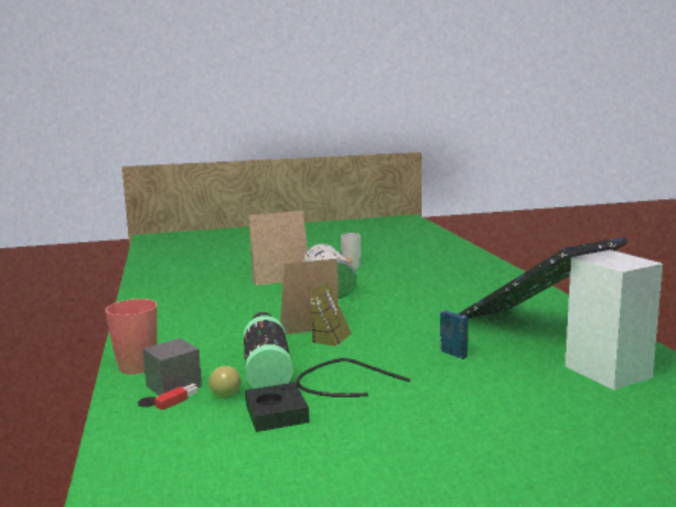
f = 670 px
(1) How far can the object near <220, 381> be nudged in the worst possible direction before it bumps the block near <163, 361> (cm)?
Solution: 2.4 centimeters
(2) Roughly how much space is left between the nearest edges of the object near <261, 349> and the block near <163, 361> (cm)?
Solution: 5.1 centimeters
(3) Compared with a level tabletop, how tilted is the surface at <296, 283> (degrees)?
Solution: 90°
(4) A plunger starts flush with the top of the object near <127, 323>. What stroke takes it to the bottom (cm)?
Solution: 7.3 centimeters
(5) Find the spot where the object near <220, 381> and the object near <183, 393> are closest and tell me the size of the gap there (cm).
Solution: 1.7 centimeters
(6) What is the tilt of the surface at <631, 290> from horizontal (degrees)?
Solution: 90°
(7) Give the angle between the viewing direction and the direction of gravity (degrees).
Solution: 75°
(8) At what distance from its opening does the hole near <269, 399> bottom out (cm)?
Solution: 0.7 centimeters
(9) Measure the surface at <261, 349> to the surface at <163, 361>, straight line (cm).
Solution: 10.9 centimeters
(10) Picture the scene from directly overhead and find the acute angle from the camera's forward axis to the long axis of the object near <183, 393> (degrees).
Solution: 42°
